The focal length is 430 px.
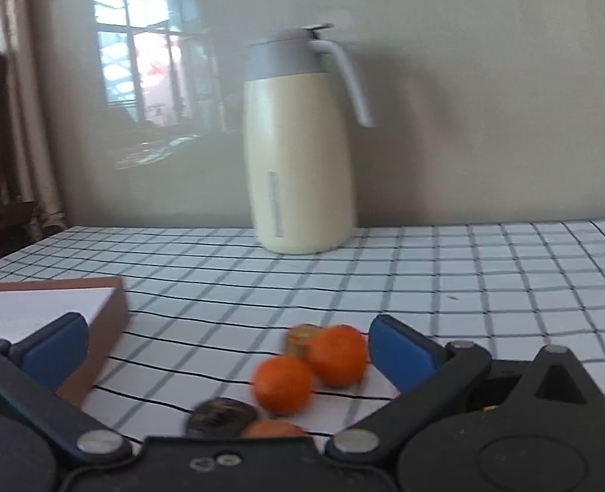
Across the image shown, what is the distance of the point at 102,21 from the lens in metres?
0.66

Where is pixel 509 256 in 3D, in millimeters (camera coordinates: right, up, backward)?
(237, -15, -456)

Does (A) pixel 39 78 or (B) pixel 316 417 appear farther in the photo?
(A) pixel 39 78

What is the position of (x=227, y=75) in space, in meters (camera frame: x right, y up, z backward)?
(-0.111, 0.263, -0.630)

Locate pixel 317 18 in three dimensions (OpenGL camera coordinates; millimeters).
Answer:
(31, 322, -564)

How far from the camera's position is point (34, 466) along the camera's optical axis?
0.148ft

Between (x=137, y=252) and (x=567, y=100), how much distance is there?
2.144 feet

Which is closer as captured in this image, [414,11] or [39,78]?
[414,11]

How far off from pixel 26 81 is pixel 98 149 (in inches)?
8.66

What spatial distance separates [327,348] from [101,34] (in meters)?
0.71

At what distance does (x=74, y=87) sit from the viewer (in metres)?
0.72

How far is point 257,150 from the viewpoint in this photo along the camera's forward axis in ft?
1.69

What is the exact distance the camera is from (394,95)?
1.878 ft

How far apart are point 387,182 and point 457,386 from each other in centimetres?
55.6

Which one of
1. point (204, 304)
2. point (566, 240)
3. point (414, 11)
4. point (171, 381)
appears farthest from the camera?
point (414, 11)

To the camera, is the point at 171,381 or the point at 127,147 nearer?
the point at 171,381

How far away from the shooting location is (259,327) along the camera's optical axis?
0.38 metres

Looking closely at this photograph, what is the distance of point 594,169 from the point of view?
0.52 metres

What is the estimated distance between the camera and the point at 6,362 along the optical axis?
7.1 centimetres

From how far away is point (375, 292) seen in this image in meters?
0.42

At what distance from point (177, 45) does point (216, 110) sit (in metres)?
0.13

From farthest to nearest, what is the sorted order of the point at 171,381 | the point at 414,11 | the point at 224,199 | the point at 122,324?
the point at 224,199 > the point at 414,11 > the point at 122,324 > the point at 171,381

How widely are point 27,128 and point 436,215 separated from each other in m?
0.77
